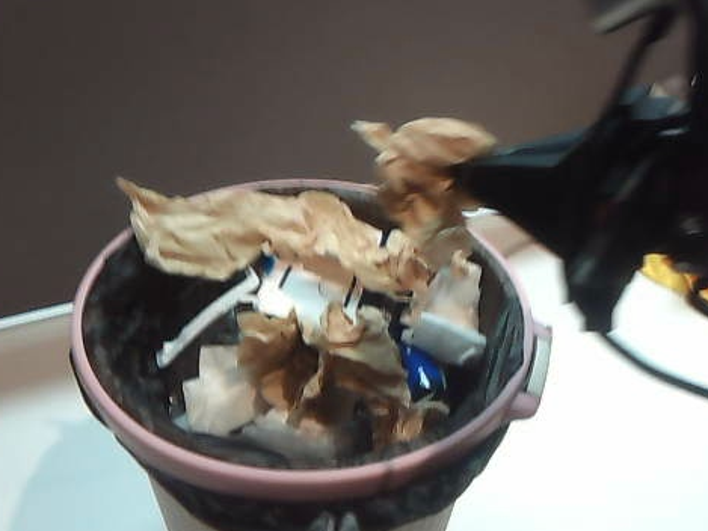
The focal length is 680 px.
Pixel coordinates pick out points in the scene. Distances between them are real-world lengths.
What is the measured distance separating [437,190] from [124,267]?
0.19m

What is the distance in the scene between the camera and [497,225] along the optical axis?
36.43 inches

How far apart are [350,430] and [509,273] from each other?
145mm

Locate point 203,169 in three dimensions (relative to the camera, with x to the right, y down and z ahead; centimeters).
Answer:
(-14.9, -9.5, 69.6)

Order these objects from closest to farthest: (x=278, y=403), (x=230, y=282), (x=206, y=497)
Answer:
(x=206, y=497) < (x=278, y=403) < (x=230, y=282)

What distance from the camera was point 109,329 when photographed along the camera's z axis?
1.205ft

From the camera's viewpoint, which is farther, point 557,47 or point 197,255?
point 557,47

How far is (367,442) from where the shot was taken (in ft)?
1.09

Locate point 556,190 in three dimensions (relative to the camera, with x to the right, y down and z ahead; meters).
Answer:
(0.078, -0.029, 0.260)

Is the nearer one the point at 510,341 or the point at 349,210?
the point at 510,341

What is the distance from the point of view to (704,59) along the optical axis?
22.0 cm

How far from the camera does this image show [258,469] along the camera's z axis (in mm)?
295

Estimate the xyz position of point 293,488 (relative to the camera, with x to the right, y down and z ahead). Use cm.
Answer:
(-2.6, 9.5, 29.3)

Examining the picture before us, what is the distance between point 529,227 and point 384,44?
0.47 meters

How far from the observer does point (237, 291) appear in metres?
0.39

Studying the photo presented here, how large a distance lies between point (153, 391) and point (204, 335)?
0.04 metres

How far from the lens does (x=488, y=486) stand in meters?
0.59

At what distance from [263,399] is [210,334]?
0.157 ft

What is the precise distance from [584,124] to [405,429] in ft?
2.26

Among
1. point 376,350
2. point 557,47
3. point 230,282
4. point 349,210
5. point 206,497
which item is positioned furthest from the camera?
point 557,47

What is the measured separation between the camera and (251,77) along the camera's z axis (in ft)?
2.17

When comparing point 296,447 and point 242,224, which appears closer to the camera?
point 296,447

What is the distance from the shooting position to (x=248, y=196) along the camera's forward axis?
43.6 centimetres
